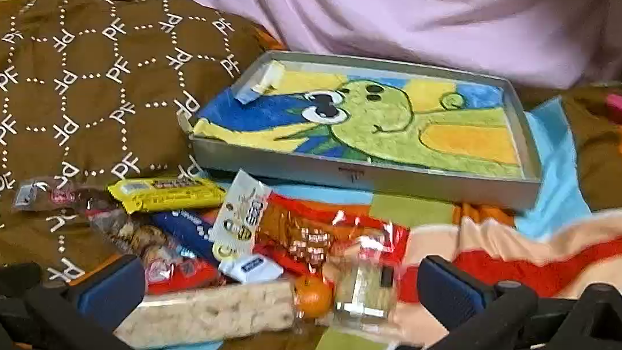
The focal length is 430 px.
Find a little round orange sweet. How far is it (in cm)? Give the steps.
Pixel: (314, 295)
Endpoints: (312, 274), (316, 318)
Size in the image = sqrt((316 - 312)^2 + (318 - 274)^2) = 44 px
Actual size: about 3.4 cm
Depth = focal length * actual size / size in the image = 430 * 3.4 / 44 = 33.2 cm
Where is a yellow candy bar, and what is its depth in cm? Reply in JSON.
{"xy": [142, 194], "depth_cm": 34.7}
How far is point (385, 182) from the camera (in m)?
0.380
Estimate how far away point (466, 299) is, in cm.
9.5
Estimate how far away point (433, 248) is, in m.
0.349
